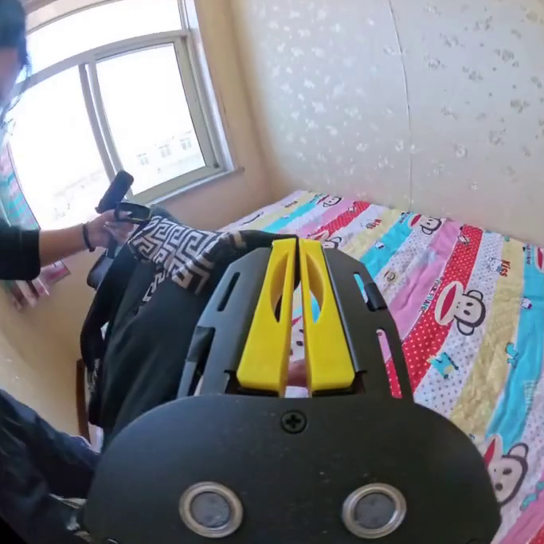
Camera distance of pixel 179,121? That's 58.6in.
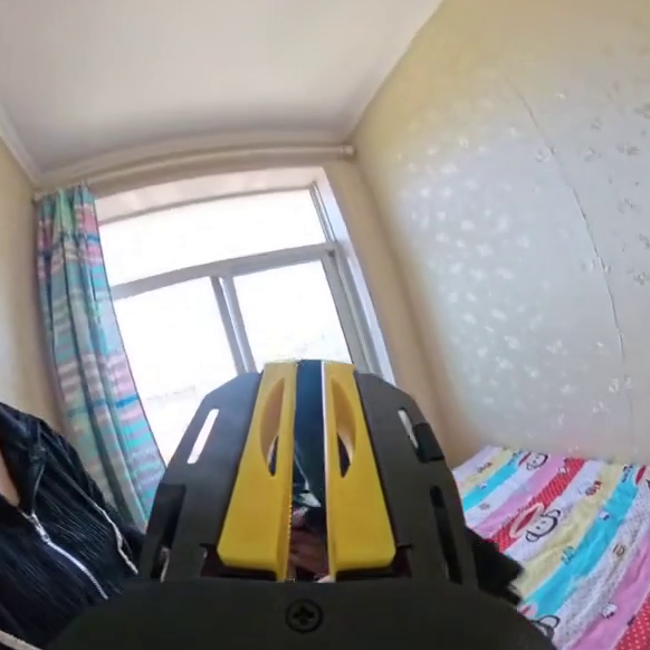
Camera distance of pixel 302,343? That's 83.0in.
